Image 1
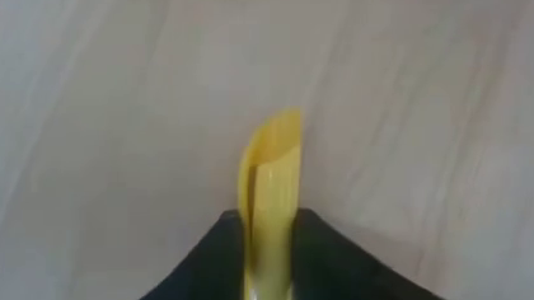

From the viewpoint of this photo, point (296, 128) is 4.1 in away.
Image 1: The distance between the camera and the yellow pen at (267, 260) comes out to 3.8 in.
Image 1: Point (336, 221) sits 4.1 in from the camera.
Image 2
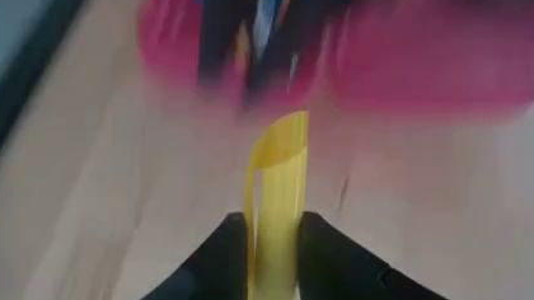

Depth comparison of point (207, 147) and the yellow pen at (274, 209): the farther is point (207, 147).
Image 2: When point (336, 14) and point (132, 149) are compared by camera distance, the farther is point (132, 149).
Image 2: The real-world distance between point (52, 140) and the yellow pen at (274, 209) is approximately 8.3 in.
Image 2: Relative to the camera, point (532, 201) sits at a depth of 14.3 in.
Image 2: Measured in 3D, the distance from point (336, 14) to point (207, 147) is 6.0 in.
